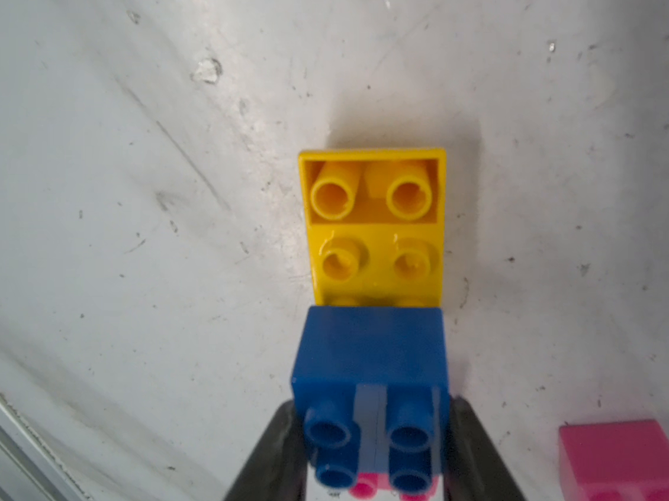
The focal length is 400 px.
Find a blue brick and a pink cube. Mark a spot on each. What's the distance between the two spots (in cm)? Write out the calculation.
Blue brick: at (370, 368), depth ≈ 8.2 cm
Pink cube: at (626, 482), depth ≈ 12.0 cm
Difference in the image plane ≈ 9.1 cm
Depth difference = 12.0 - 8.2 = 3.8 cm
Straight-line distance = sqrt(difference in the image plane^2 + depth difference^2) = sqrt(9.1^2 + 3.8^2) = 9.9 cm
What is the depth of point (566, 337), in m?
0.122
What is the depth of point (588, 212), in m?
0.104
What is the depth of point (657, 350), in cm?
12.1
